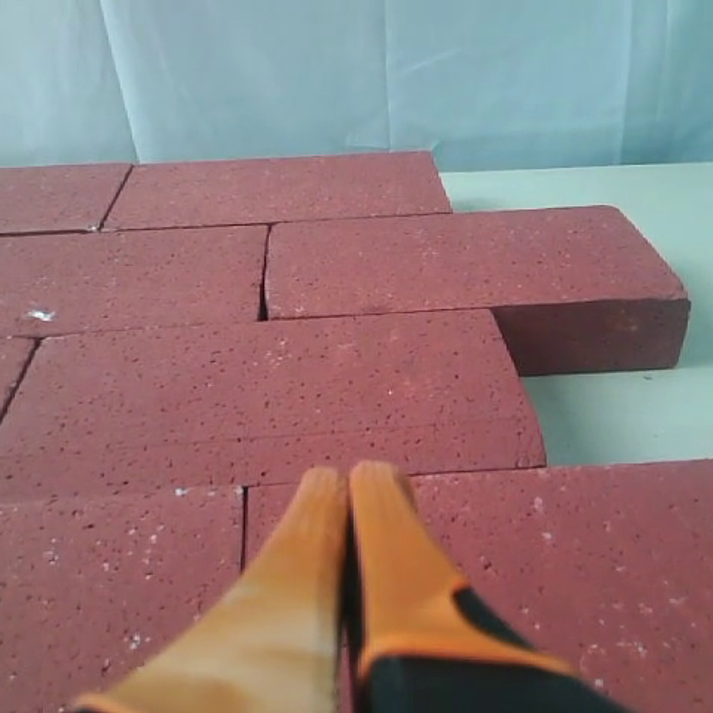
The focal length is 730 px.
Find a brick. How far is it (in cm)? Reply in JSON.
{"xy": [584, 297], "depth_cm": 39.9}
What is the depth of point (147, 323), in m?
0.394
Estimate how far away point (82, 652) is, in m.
0.234
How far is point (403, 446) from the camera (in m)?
0.307
